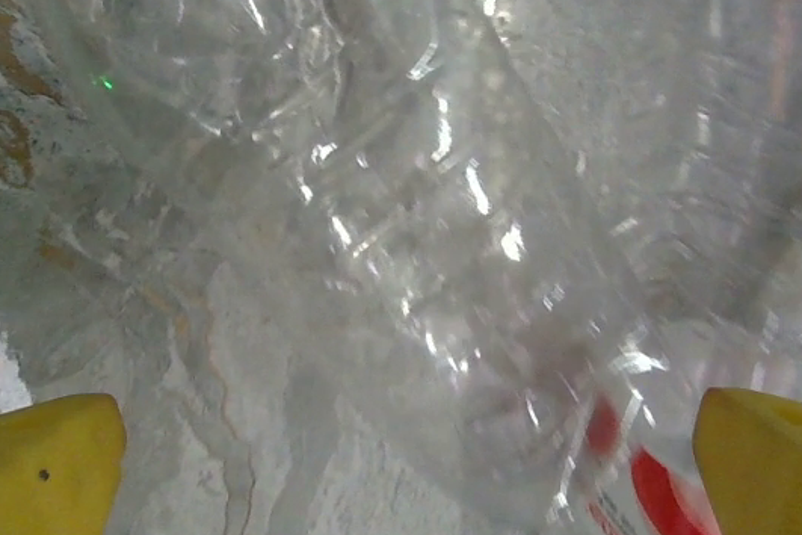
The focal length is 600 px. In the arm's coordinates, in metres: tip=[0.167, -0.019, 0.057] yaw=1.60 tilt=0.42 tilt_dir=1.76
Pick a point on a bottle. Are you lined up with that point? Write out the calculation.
Bottle: at (263, 20)
Where the gripper would land: (318, 283)
Gap right in the image ≈ -0.007 m
Gap up in the image ≈ 0.058 m
Image right, in the arm's axes = (cos(yaw), sin(yaw)) = (cos(1.60), sin(1.60)) = (-0.029, 1.000)
Image up, in the arm's axes = (-sin(yaw), cos(yaw)) = (-1.000, -0.029)
Move = gap right × image right + gap up × image up = -0.007 × (-0.029, 1.000) + 0.058 × (-1.000, -0.029) = (-0.058, -0.009) m
New position = tip + move = (0.167, -0.019) + (-0.058, -0.009) = (0.109, -0.028) m
Distance to move = √((-0.058)² + (-0.009)²) = 0.059 m
Lined up (within 0.02 m)? 0.059 ≥ 0.02, so no
